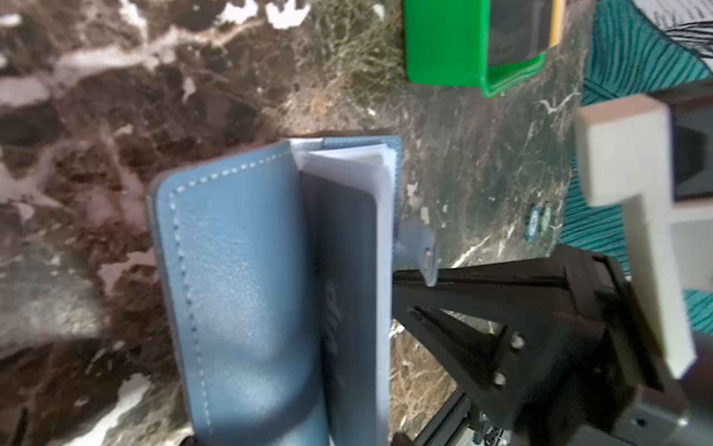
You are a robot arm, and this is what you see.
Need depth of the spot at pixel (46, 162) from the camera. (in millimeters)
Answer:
76 mm
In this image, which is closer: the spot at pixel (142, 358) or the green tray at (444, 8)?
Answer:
the spot at pixel (142, 358)
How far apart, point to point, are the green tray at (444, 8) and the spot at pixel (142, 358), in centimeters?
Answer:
17.3 cm
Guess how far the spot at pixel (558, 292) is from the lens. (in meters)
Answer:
0.175 m
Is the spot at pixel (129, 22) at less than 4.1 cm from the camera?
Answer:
no
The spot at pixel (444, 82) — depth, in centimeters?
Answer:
18.5 cm
